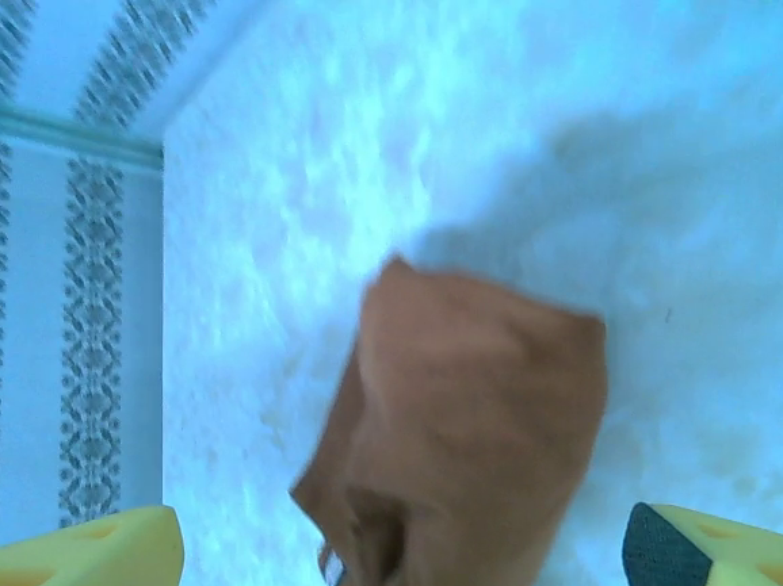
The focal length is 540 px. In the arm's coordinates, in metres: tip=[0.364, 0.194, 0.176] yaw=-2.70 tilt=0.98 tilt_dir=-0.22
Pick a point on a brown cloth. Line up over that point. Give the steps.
Brown cloth: at (447, 467)
Where the gripper would land: (738, 446)
Error right in the picture ≈ -0.072 m
Error up in the picture ≈ -0.007 m
Picture right, in the arm's axes = (cos(yaw), sin(yaw)) = (cos(-2.70), sin(-2.70)) = (-0.904, -0.427)
Picture up, in the arm's axes = (-sin(yaw), cos(yaw)) = (0.427, -0.904)
Move = error right × picture right + error up × picture up = -0.072 × (-0.904, -0.427) + (-0.007) × (0.427, -0.904) = (0.062, 0.037) m
Goal = tip + move = (0.364, 0.194) + (0.062, 0.037) = (0.426, 0.231) m
Distance to move = √(0.062² + 0.037²) = 0.072 m
Already lined up (within 0.02 m)? 0.072 ≥ 0.02, so no
